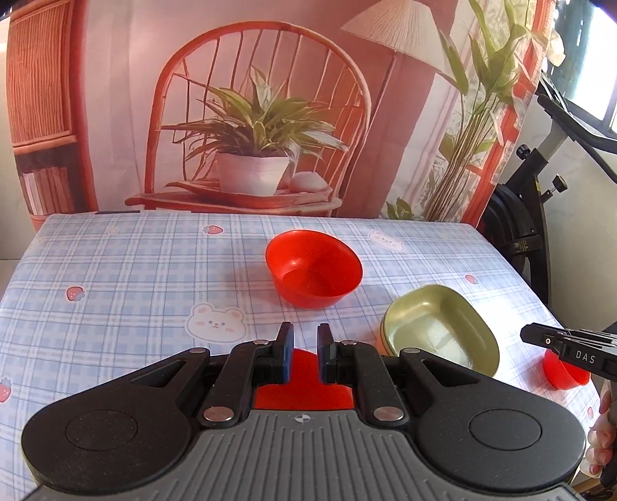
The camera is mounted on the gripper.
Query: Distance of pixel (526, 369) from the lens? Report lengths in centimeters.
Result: About 33.4 cm.
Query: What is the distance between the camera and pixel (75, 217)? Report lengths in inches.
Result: About 15.4 in.
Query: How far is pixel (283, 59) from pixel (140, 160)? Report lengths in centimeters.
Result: About 32.0 cm.
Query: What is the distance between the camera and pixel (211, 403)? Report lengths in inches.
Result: About 2.4 in.
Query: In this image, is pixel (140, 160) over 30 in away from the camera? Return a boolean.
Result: False
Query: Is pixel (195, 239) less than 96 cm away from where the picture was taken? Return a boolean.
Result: True
